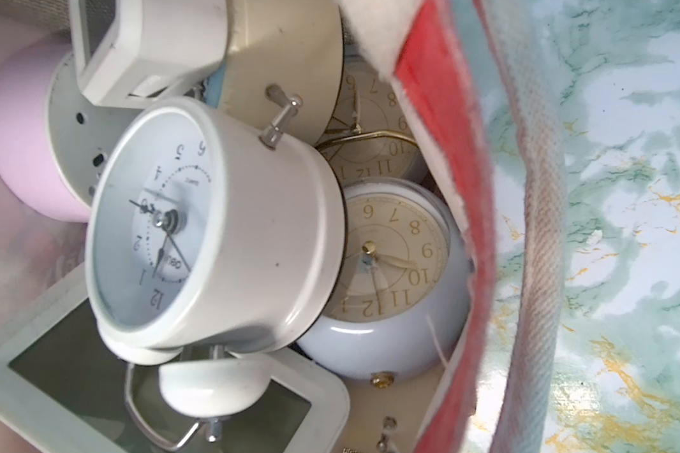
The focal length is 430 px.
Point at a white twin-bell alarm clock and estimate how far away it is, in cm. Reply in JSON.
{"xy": [211, 230], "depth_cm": 12.4}
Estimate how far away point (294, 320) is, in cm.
15.7
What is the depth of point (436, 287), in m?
0.178
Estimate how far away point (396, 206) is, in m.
0.189
